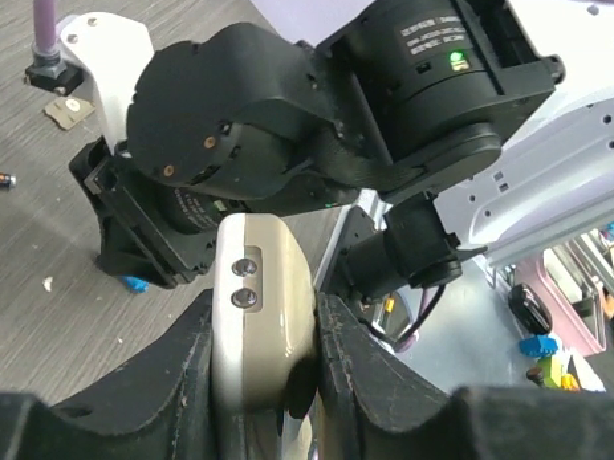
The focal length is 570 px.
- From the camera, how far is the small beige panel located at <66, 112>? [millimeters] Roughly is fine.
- Roughly 446 mm from the viewpoint.
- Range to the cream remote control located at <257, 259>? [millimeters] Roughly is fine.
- 119 mm, roughly.
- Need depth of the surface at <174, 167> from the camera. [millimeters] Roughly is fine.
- The camera is 215 mm from the surface at <174, 167>.
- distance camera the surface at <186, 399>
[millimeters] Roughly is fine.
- Somewhere near 83 mm.
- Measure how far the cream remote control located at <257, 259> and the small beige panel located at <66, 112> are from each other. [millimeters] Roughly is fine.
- Approximately 388 mm.
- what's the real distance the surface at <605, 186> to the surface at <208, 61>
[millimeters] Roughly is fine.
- Estimated: 727 mm.
